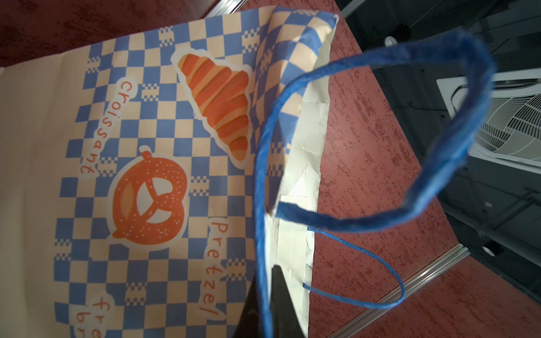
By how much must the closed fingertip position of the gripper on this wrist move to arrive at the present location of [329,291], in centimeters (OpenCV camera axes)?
(26.7, 46.0, 73.6)

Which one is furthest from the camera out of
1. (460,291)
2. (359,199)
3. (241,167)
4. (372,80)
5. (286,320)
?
(460,291)

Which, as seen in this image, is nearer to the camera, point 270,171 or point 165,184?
point 270,171

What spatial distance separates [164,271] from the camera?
119 millimetres

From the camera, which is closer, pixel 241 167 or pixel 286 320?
pixel 286 320

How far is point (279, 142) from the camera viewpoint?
7.4cm

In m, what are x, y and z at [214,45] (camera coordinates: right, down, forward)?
(-0.035, -0.074, 0.123)

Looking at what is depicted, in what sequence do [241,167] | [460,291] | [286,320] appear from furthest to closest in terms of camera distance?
[460,291] > [241,167] > [286,320]

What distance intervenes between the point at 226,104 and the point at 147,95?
0.06 metres

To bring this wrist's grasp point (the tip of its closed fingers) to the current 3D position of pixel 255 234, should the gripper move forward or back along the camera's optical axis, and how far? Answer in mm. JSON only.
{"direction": "back", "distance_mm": 29}

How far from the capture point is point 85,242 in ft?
0.41

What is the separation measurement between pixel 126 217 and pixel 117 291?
43 millimetres

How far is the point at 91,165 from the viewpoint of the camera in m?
0.13

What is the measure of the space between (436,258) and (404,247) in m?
0.16

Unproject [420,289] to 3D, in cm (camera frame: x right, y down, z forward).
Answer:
(66.1, 49.8, 82.5)

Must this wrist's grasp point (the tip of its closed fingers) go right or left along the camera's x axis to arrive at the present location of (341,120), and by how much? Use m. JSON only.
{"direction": "right", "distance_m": 0.224}

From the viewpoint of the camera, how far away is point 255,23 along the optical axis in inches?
4.47

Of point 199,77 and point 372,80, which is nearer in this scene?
point 199,77

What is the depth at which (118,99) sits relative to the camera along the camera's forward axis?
135 mm

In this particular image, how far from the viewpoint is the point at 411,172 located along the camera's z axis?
0.65 meters

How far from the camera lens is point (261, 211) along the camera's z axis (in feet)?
0.23

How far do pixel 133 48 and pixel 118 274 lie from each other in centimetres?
14.6

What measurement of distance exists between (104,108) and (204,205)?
0.10 metres

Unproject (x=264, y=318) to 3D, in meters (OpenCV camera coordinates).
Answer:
(-0.001, 0.046, 0.062)

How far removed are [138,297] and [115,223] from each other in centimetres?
4.6

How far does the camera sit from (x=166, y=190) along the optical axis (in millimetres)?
122

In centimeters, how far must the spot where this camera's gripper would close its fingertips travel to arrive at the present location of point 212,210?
4.8
